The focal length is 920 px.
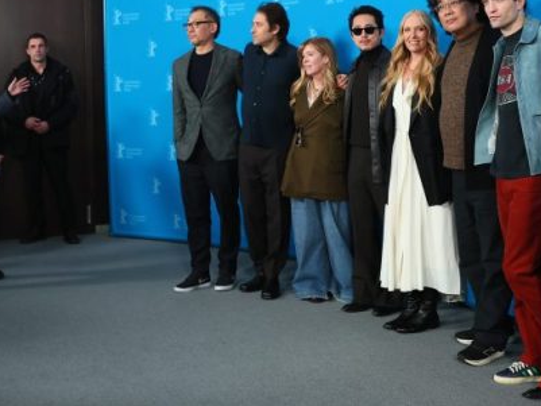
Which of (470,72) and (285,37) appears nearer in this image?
(470,72)

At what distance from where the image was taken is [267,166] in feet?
16.8

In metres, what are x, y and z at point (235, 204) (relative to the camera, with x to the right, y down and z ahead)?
(-0.20, 0.01, 5.39)

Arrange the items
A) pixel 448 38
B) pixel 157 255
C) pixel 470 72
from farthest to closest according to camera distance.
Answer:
pixel 157 255
pixel 448 38
pixel 470 72

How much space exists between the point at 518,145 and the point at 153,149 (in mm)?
4153

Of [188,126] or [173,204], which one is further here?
[173,204]

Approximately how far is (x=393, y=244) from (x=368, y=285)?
0.44 m

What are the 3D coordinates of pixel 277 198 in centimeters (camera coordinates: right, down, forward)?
(4, -2, 514)

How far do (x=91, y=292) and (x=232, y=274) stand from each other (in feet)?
2.73

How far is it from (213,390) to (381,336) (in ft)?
3.47

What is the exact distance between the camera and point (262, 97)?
16.6 ft

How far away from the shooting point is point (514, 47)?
350cm

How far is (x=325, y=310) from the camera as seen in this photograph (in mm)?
4869

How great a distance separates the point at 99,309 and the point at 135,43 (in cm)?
279

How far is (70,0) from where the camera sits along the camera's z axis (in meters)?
7.29

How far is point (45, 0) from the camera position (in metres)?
7.23

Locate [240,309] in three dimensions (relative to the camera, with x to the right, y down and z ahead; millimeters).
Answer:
(-157, 567, 4935)

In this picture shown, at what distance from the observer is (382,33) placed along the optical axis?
15.2ft

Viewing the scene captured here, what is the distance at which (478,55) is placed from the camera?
3.86m

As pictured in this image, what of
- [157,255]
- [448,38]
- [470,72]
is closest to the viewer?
[470,72]

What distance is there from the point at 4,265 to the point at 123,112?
162 cm

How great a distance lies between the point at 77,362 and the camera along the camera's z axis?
4.03 m

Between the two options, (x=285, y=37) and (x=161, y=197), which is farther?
(x=161, y=197)
